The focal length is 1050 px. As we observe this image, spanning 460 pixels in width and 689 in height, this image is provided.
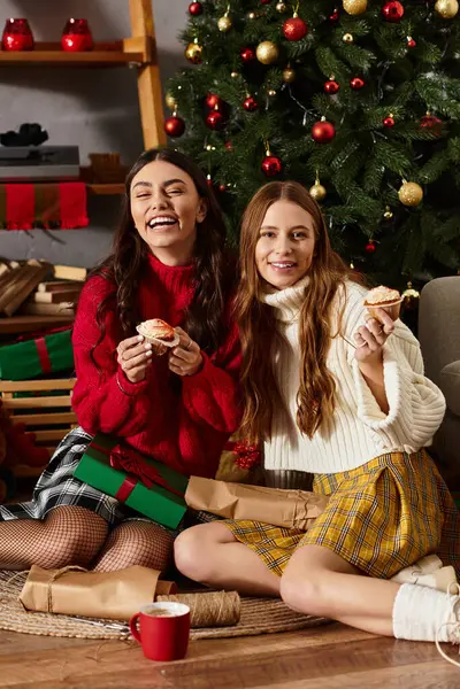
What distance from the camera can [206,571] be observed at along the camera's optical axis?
2.34m

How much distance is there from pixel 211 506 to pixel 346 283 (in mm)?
614

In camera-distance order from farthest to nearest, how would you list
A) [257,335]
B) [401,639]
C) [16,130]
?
[16,130]
[257,335]
[401,639]

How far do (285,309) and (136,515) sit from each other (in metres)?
0.64

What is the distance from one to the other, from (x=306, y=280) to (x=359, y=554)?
25.5 inches

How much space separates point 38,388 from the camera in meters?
3.37

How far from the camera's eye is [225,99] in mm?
3400

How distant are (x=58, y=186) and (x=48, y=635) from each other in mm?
1760

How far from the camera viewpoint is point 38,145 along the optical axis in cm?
356

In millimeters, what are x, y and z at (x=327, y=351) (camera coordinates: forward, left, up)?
(2430, -226, -17)

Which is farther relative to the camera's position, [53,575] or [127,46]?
[127,46]

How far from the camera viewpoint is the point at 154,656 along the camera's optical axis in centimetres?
200

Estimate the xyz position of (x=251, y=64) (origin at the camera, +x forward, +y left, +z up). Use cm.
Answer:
(350, -7, 94)

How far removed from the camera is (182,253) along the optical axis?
2607 mm

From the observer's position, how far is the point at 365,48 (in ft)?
11.0

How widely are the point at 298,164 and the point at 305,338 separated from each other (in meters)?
1.09

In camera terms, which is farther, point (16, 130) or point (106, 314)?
point (16, 130)

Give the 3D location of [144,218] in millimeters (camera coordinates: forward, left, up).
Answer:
(2553, 209, 307)

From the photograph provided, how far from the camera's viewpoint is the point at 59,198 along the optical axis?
11.5 ft

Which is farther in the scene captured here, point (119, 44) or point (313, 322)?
point (119, 44)

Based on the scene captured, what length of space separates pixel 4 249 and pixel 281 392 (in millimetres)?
1831

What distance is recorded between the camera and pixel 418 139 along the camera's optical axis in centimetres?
336

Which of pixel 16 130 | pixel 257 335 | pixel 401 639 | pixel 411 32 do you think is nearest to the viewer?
pixel 401 639
